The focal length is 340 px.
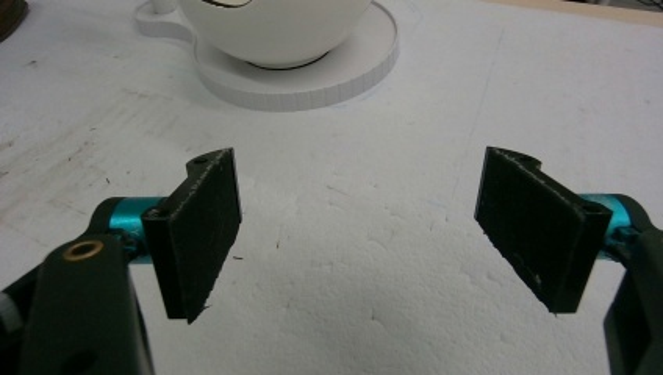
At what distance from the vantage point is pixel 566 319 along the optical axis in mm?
140

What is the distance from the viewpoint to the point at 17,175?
8.29 inches

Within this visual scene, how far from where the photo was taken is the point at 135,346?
48mm

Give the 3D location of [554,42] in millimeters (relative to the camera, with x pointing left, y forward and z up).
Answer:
(-179, 270, 115)

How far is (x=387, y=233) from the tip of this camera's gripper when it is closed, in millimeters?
63

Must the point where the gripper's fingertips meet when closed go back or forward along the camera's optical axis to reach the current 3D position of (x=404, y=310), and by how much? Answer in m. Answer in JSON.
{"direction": "forward", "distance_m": 0.034}

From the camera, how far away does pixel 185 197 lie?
0.080 metres

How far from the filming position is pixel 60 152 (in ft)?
0.728

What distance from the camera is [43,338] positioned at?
1.90 inches

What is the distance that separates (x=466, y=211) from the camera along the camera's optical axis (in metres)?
0.175

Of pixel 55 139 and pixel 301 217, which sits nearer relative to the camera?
pixel 301 217

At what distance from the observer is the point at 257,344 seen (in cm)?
14.0

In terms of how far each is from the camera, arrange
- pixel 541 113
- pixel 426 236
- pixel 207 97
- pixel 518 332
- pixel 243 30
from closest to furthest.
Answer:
pixel 518 332, pixel 426 236, pixel 243 30, pixel 541 113, pixel 207 97

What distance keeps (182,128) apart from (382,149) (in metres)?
0.135

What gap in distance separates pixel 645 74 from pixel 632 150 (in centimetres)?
8.7

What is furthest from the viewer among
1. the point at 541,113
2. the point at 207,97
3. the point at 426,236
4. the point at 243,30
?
the point at 207,97

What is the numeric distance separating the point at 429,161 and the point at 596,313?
0.104 meters

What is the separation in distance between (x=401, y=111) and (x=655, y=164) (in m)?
0.144

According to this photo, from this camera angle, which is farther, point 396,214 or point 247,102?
point 247,102

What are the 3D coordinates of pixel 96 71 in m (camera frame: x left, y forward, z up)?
(0.197, 0.283, 0.097)

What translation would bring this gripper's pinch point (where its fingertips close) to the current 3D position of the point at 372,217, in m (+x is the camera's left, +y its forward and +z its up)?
(-0.013, 0.064, -0.009)

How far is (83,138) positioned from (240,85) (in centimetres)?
11.2

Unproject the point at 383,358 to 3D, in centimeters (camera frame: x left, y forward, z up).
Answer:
(-2.1, 13.5, -6.8)

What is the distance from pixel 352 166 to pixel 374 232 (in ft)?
0.150

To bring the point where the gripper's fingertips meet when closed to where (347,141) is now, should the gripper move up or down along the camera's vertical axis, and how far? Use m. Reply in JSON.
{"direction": "up", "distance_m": 0.035}

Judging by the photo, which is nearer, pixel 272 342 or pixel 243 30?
pixel 272 342

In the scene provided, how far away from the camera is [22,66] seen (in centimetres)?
29.5
